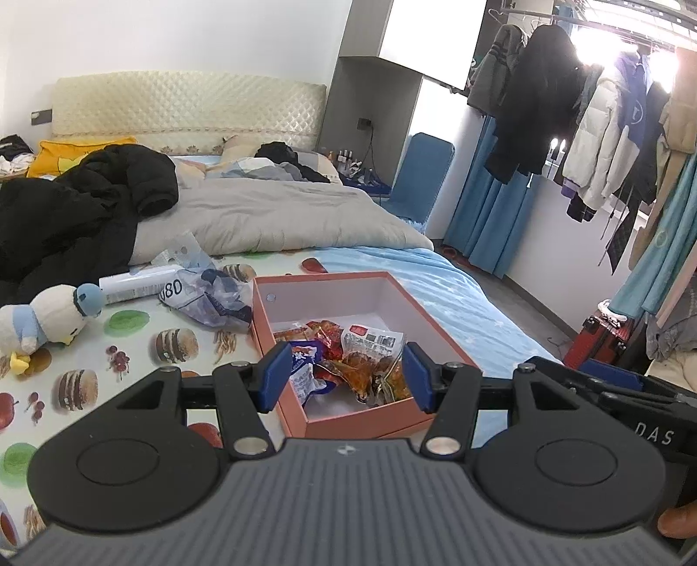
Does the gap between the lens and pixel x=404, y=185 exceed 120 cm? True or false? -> true
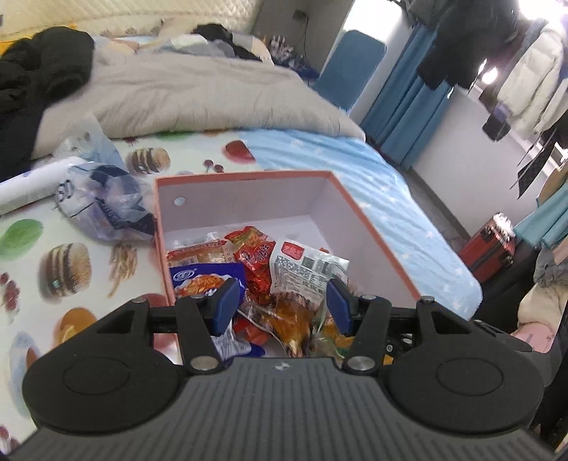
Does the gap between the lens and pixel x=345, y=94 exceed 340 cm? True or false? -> false
